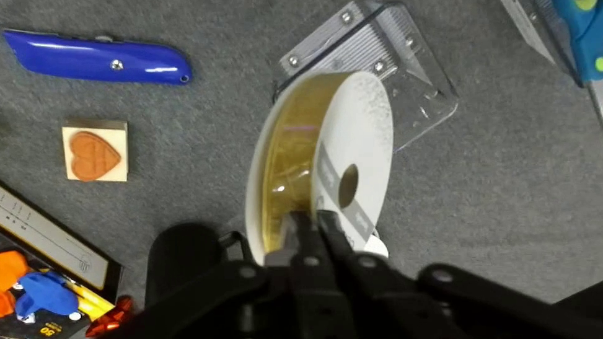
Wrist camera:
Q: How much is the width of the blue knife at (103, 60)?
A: about 1.3 inches
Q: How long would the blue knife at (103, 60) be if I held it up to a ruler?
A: about 5.3 inches
